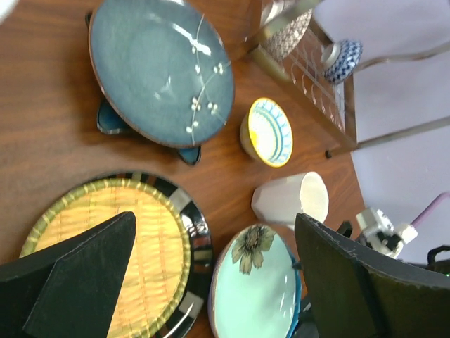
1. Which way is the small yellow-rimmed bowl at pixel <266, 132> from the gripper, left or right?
right
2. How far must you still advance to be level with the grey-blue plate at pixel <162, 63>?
about 27.4 centimetres
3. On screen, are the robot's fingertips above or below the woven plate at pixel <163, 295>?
above
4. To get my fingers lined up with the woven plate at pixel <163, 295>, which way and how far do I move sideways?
left 6.9 centimetres
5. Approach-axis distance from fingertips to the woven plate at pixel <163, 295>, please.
about 2.5 centimetres
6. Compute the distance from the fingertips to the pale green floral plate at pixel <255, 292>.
about 31.6 centimetres
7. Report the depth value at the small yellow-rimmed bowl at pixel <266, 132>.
about 53.0 centimetres
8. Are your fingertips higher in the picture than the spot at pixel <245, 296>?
yes
